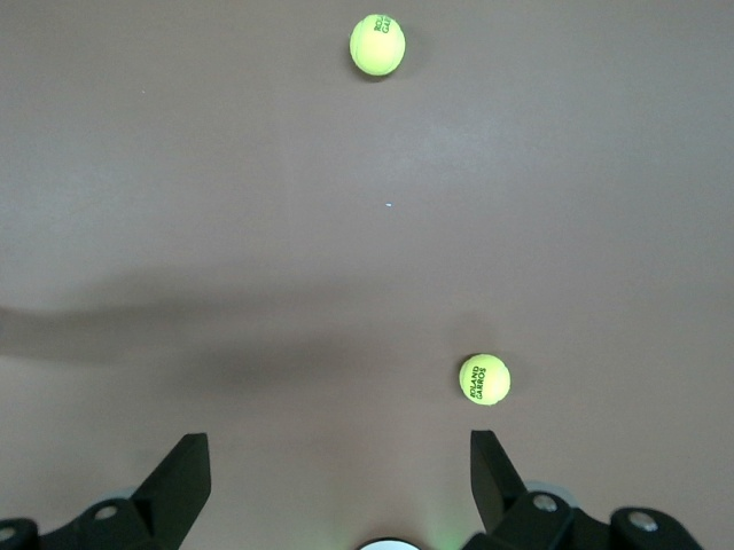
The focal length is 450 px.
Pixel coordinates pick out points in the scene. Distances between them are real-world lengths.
What's the spatial distance between the spot at (x=295, y=126) and the spot at (x=588, y=172)? A rough figure will do.
403 millimetres
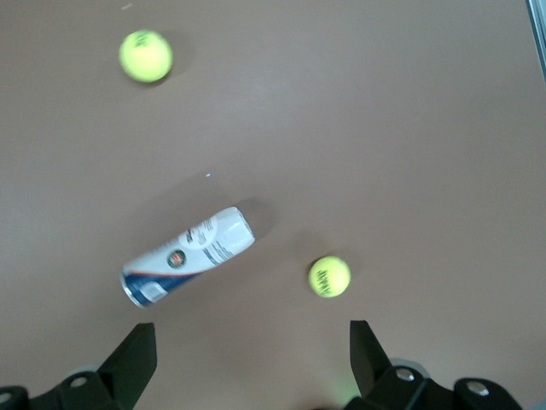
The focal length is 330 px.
What's the spatial distance between the spot at (x=140, y=217) and the spot at (x=254, y=302)? A rough figure will do.
255 millimetres
